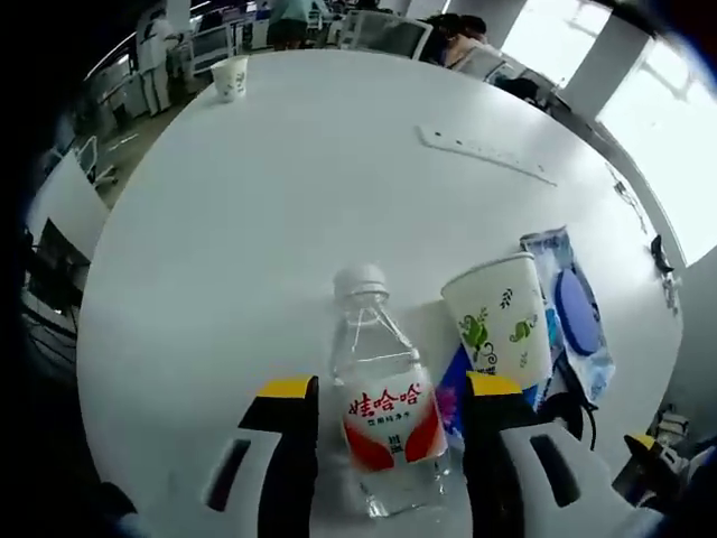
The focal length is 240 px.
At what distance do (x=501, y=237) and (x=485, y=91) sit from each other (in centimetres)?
64.3

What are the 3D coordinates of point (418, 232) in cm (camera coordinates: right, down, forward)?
(3.3, -4.0, 21.1)

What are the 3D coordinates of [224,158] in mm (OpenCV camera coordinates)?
(-185, -139, 209)

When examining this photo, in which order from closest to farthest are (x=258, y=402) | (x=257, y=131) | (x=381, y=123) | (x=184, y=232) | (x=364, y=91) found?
(x=258, y=402), (x=184, y=232), (x=257, y=131), (x=381, y=123), (x=364, y=91)

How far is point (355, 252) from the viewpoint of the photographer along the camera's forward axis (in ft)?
0.624

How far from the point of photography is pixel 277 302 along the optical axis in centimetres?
16.1

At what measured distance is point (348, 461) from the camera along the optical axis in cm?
12.4

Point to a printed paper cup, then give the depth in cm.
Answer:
(501, 318), 12.4 cm

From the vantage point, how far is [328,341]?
15.7 centimetres

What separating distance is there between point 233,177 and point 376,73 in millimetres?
435

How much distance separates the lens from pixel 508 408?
0.069 metres

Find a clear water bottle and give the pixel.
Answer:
(384,417)

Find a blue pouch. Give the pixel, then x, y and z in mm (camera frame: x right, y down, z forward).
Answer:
[452,396], at (49, 84, 146)

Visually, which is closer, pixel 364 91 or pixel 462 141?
pixel 462 141

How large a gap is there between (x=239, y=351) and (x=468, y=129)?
1.455ft

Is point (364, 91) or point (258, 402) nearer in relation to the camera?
point (258, 402)

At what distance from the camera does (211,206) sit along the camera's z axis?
18.0 centimetres

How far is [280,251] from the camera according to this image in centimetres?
17.7

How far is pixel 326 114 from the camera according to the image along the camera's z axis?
273mm

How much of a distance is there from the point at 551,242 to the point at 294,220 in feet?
0.923

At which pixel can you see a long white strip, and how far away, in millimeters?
[485,154], 308 millimeters

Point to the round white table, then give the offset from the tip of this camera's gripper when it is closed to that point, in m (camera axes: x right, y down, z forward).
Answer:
(258, 213), offset (-0.108, -0.107, 0.063)
